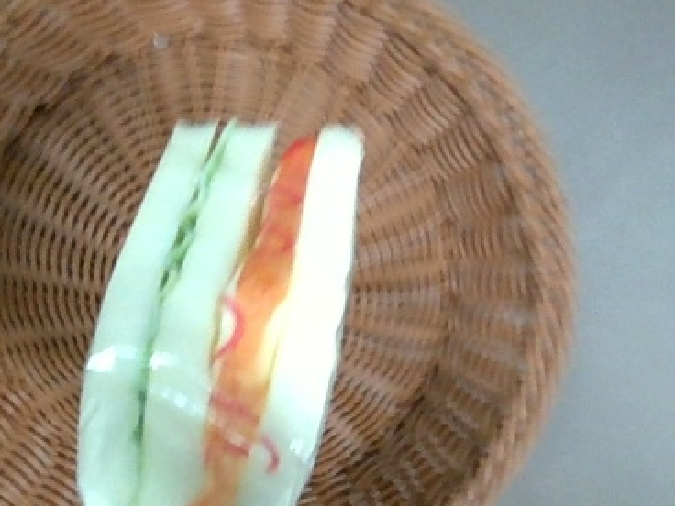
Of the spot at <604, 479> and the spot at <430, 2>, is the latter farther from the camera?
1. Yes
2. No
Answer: 2
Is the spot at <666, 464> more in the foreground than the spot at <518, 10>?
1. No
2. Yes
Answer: 1
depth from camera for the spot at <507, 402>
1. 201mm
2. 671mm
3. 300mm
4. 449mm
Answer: 3
